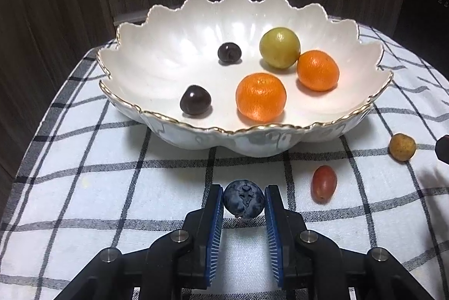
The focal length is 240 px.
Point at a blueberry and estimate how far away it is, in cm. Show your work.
Location: (243, 197)
Edge pixels: (243, 179), (243, 218)
Apparent size = 218 - 179 = 39 px
Physical size ≈ 2.0 cm
Distance = focal length × physical size / apparent size = 240 × 2.0 / 39 = 12.3 cm
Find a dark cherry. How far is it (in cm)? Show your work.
Location: (196, 100)
Edge pixels: (187, 114), (204, 88)
Apparent size = √((204 - 187)² + (114 - 88)²) = 31 px
Physical size ≈ 2.7 cm
Distance = focal length × physical size / apparent size = 240 × 2.7 / 31 = 20.9 cm
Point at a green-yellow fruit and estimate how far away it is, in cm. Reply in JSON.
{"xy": [279, 44], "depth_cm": 24.5}
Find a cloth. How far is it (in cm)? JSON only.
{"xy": [93, 171], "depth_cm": 17.6}
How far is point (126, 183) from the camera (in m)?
0.172
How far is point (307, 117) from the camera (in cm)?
21.7
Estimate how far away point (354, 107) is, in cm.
17.8
